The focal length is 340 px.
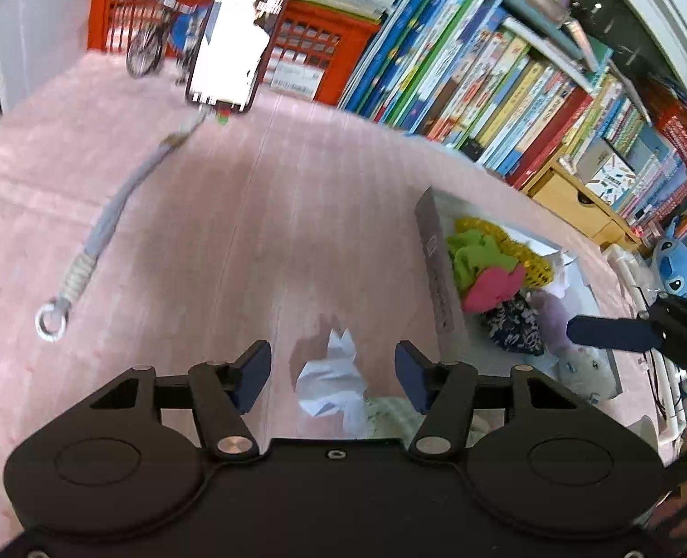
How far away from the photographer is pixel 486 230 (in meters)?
0.325

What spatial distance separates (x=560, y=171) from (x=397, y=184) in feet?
1.188

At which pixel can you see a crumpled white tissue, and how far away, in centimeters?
(334, 381), 20.7 centimeters

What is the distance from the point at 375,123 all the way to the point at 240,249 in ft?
1.059

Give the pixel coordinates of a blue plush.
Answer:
[676, 263]

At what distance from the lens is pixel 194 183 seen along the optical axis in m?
0.257

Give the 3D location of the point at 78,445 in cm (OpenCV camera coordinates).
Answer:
(-5.4, 3.5, 4.7)

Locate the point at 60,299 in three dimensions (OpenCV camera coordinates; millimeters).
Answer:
(-175, 15, 156)

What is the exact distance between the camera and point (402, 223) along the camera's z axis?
1.106 feet

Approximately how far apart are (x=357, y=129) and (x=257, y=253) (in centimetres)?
25.0

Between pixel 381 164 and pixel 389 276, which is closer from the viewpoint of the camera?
pixel 389 276

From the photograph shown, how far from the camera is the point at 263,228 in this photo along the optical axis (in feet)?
0.856

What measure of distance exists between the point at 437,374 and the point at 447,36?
448mm

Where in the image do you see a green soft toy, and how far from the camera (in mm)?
(475, 252), 254 mm

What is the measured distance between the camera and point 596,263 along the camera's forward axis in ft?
1.825

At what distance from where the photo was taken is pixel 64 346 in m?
0.151

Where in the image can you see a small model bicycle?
(150, 43)

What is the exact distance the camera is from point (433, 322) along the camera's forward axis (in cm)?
28.2

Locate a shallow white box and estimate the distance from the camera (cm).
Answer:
(439, 270), 29.1 cm

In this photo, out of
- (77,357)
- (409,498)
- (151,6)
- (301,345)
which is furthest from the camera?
(151,6)

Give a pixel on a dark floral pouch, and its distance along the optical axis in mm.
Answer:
[518,327], 276 mm

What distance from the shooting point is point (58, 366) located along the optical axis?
14.3cm

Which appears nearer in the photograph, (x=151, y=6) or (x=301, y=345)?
(x=301, y=345)
